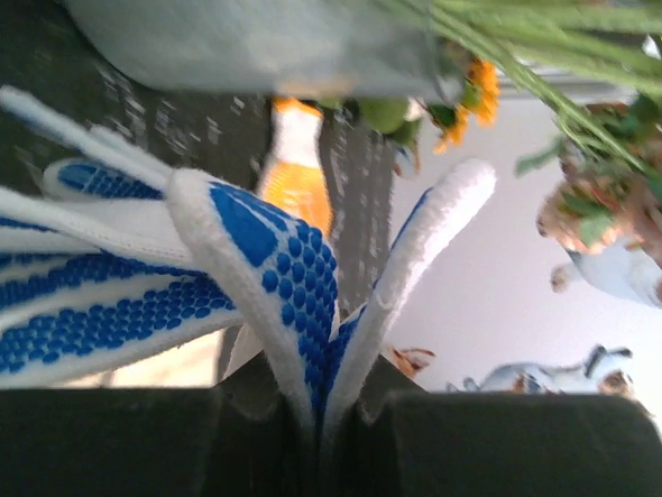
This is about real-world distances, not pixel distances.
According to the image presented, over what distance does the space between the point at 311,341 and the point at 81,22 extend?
0.199 metres

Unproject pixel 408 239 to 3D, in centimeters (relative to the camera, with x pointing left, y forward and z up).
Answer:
(-1.4, 7.9, 0.2)

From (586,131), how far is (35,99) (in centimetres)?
30.7

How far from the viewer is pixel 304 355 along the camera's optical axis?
84 millimetres

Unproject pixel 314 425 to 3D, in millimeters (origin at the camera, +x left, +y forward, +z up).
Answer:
(3, 80, -33)

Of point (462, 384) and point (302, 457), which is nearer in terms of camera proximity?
point (302, 457)

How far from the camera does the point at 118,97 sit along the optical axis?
0.753ft

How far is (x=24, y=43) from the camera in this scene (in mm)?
183

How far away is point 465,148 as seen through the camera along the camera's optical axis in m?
0.792

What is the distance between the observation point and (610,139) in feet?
0.909

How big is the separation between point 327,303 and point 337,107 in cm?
44.4

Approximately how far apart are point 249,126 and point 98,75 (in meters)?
0.139

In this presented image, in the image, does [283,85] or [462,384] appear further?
[462,384]

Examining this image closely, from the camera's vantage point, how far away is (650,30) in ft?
0.777

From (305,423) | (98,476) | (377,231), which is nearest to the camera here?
(98,476)

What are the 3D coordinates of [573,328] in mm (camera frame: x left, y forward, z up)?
(-418, 754, -137)

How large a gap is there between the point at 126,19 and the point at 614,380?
2.785 feet

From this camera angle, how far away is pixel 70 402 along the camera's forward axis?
0.034 meters

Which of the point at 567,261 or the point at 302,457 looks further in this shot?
the point at 567,261

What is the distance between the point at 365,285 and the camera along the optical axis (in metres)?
0.680

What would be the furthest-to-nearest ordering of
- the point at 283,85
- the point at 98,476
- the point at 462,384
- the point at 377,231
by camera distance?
the point at 462,384, the point at 377,231, the point at 283,85, the point at 98,476

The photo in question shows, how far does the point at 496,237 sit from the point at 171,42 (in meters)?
0.702

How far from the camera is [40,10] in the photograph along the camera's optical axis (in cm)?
18.9
